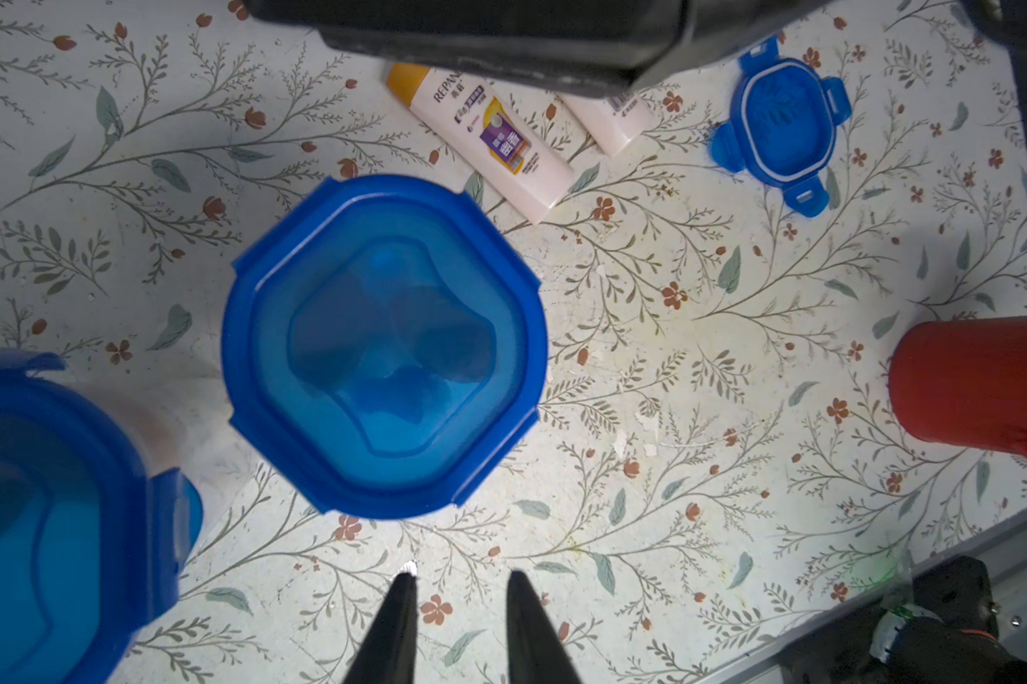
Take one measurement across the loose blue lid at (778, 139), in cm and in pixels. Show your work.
Physical size ≈ 9.0 cm
Edges: (755, 178), (817, 75)
Size in the image = √((817 - 755)² + (178 - 75)²) = 120 px
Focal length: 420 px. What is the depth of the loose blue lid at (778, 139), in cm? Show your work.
Distance = focal length · physical size / size in the image = 420 · 9.0 / 120 = 31.5 cm
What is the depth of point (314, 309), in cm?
10.4
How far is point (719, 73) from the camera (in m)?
0.300
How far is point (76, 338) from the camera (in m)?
0.220
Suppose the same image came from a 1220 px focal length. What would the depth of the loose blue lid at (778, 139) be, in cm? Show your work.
Distance = focal length · physical size / size in the image = 1220 · 9.0 / 120 = 91.5 cm
